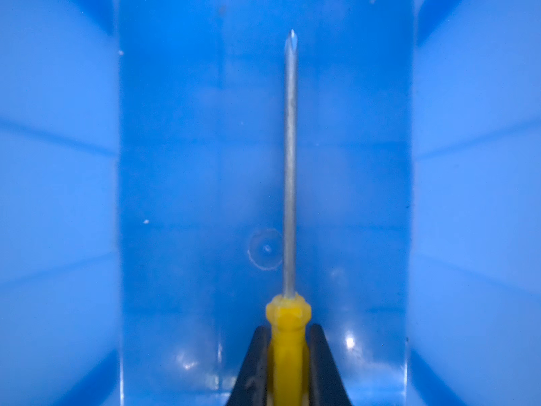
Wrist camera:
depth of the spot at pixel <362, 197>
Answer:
The depth is 97 millimetres.
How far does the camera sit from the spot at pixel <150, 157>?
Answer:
101 millimetres.
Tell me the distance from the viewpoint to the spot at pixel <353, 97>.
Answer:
Around 96 millimetres.
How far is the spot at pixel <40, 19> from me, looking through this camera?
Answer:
I'd estimate 72 millimetres.
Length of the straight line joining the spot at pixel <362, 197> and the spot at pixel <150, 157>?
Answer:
My estimate is 93 millimetres.
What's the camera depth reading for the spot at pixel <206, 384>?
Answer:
102 millimetres from the camera.
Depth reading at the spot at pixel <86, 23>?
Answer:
86 millimetres.
